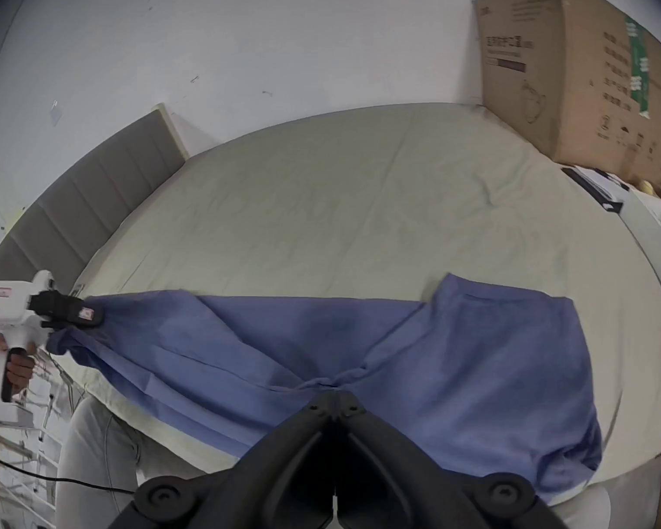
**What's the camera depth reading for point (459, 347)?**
18.0 centimetres

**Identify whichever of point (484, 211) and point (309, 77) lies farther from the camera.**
point (309, 77)

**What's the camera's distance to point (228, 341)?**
23.5 centimetres

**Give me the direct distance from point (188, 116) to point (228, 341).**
134.1 centimetres

